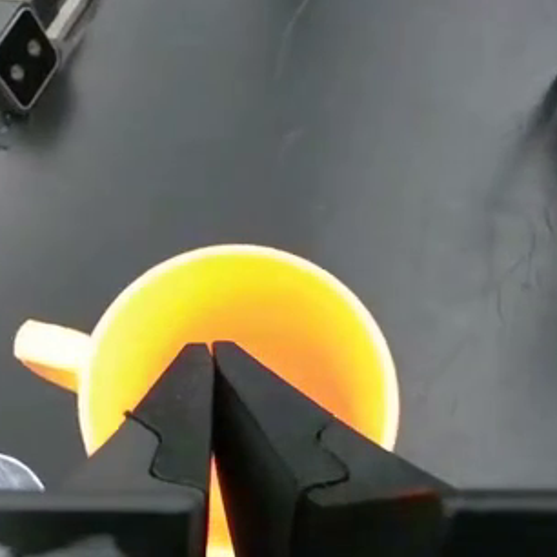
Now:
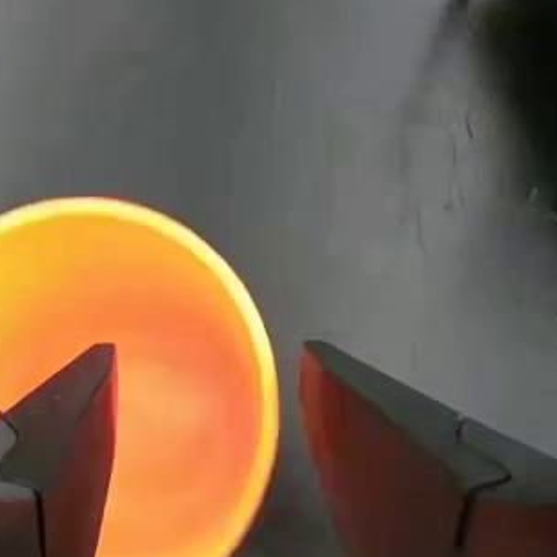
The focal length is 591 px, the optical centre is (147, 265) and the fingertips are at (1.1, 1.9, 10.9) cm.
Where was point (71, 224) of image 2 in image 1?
[247, 263]
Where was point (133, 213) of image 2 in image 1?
[299, 263]
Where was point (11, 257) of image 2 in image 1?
[194, 283]
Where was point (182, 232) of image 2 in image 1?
[334, 281]
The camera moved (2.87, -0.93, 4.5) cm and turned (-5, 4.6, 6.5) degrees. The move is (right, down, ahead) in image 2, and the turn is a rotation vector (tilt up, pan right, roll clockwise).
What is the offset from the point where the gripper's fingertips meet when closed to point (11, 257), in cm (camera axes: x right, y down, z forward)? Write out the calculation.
Same point in image 1: (194, 283)
Lens distortion: small
With the camera's turn undone = (194, 283) rotated by (5, -4.6, -6.5) degrees = (145, 229)
Parallax in x = 145 − 11 = 134 px
Pixels from centre = 145 − 147 = -2 px
Depth = (focal length × move right − pixels from centre × move ahead) / parallax = (591 × 2.87 − (-2) × 4.5) / 134 = (1696.17 − (-9)) / 134 = 1705.17 / 134 = 12.7 cm
Right of the camera = (x − centre x) × depth / focal length = (11 − 147) × 12.7 / 591 = -2.9 cm
Down from the camera = (y − centre y) × depth / focal length = (257 − 265) × 12.7 / 591 = -0.2 cm
From the fingertips = (right, down, depth) − fingertips = (-2.9, -0.2, 12.7) − (1.1, 1.9, 10.9) = (-4.0, -2.1, 1.8) cm
Between the fingers? no
